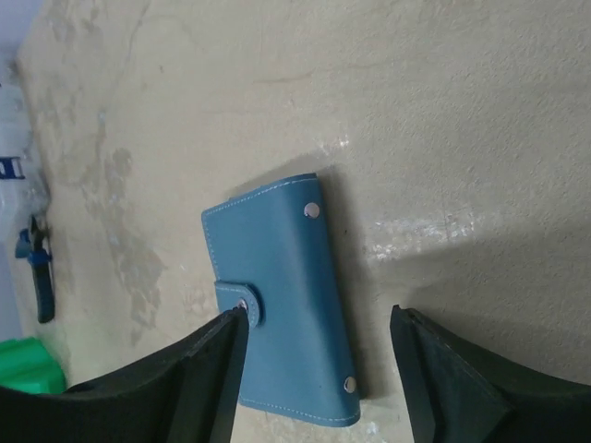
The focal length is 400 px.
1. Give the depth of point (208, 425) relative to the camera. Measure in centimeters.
Approximately 9.8 cm.
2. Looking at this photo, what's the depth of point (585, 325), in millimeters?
Estimated at 106 mm.
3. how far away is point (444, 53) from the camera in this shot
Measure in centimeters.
Approximately 12.6 cm.
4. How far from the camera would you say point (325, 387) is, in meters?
The depth is 0.157 m.
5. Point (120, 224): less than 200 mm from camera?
No.
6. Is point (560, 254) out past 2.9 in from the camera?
Yes.
